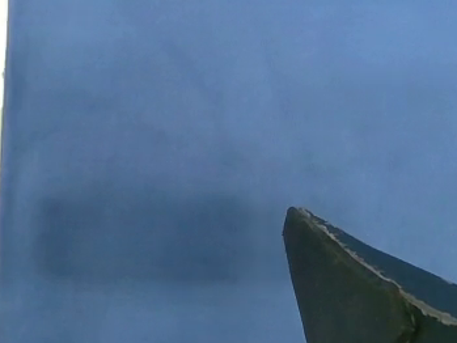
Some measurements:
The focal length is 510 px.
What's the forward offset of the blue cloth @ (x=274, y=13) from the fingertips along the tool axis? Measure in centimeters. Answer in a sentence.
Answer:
The forward distance from the fingertips along the gripper's axis to the blue cloth @ (x=274, y=13) is 6.6 centimeters.
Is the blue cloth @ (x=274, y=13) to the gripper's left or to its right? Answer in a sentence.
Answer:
With the gripper as reference, the blue cloth @ (x=274, y=13) sits to the right.
